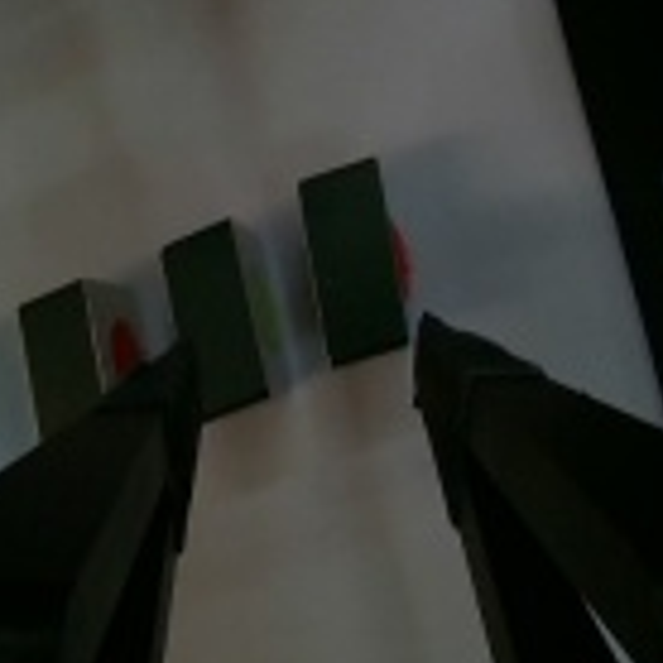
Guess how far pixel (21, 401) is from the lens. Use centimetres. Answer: 23
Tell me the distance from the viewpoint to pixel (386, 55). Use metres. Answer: 0.22
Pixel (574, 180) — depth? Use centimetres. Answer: 21
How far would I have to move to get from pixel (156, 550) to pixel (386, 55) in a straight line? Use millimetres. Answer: 138
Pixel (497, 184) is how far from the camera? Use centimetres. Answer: 21
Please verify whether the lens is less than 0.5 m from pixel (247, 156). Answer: Yep
